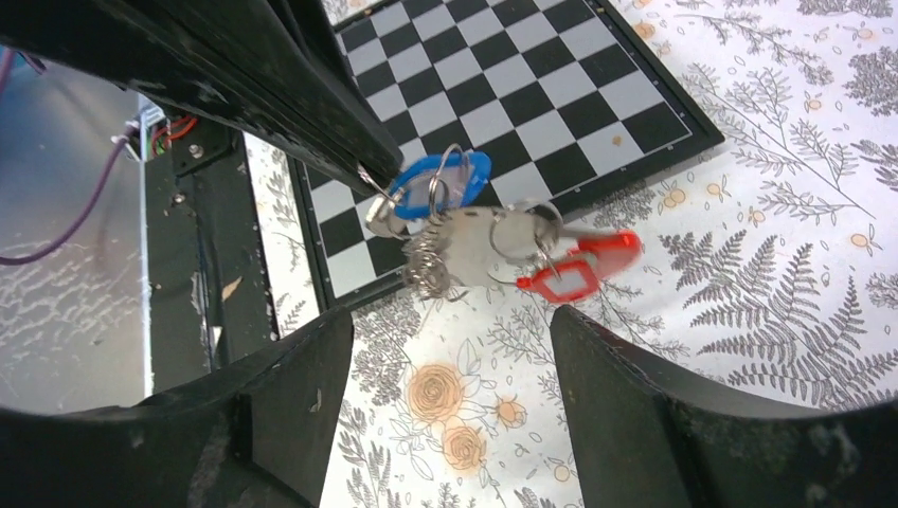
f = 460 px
the blue tag at (466, 187) forward distance from tips along the gripper's pointing direction: 3 centimeters
